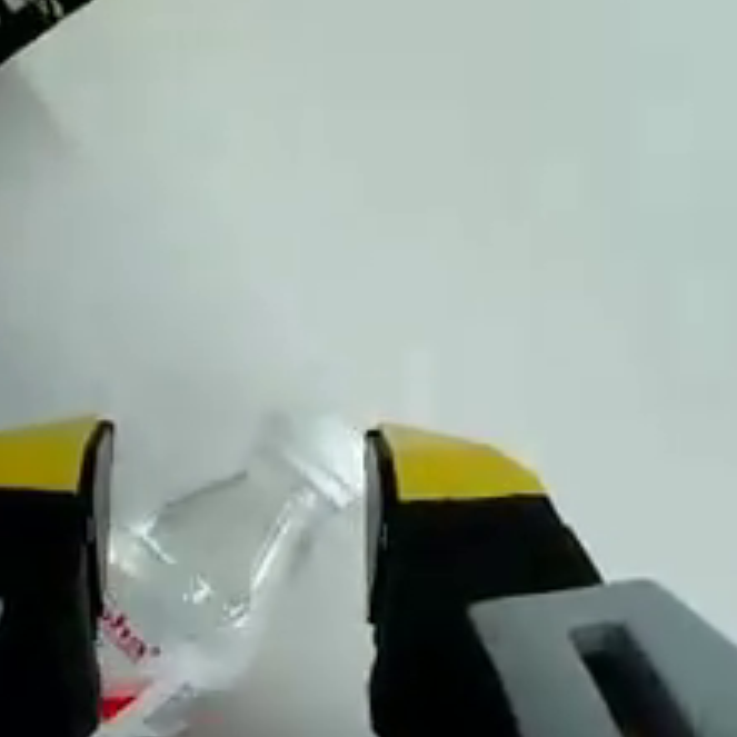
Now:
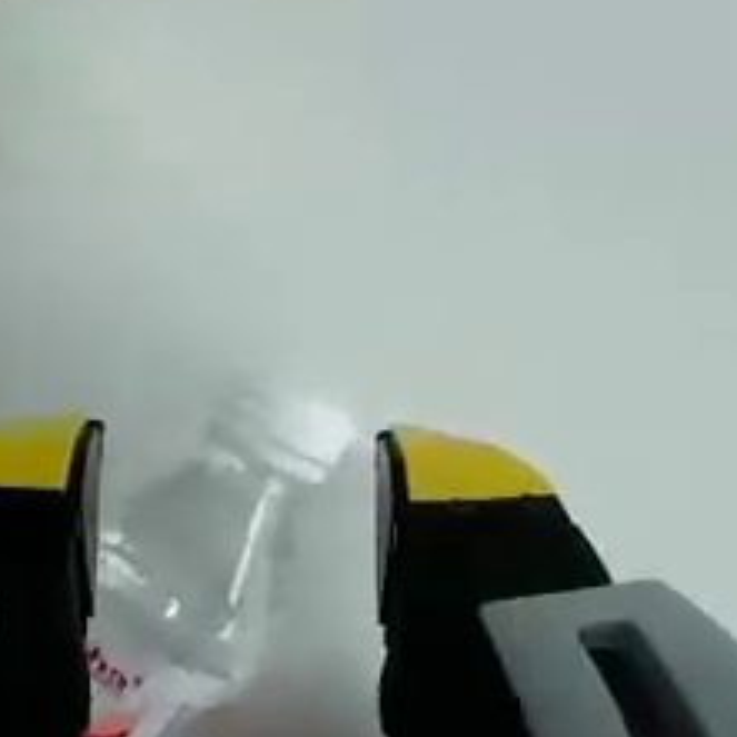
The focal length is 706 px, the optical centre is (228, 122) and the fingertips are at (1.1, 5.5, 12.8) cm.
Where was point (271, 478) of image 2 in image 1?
[307, 491]
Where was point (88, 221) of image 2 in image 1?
[152, 246]
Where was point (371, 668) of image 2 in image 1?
[361, 673]
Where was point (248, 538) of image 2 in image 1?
[276, 538]
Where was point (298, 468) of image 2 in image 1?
[329, 487]
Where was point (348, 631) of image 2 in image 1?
[337, 656]
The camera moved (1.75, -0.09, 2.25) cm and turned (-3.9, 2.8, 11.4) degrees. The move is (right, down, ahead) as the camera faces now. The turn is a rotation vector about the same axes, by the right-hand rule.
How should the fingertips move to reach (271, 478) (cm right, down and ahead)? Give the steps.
In image 1: (307, 491)
Lens distortion: too large to triangulate
Depth by eye ≈ 14.0 cm
Right of the camera ≈ 1.0 cm
Down from the camera ≈ 7.8 cm
Offset = (right, down, depth) − fingertips = (1.0, 7.8, 14.0) − (1.1, 5.5, 12.8) = (-0.1, 2.3, 1.2) cm
Would the fingertips close on that exact spot? no
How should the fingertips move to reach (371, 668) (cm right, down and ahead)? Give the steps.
In image 1: (361, 673)
Lens distortion: too large to triangulate
Depth by eye ≈ 13.6 cm
Right of the camera ≈ 3.6 cm
Down from the camera ≈ 13.8 cm
Offset = (right, down, depth) − fingertips = (3.6, 13.8, 13.6) − (1.1, 5.5, 12.8) = (2.5, 8.3, 0.8) cm
Would the fingertips close on that exact spot? no
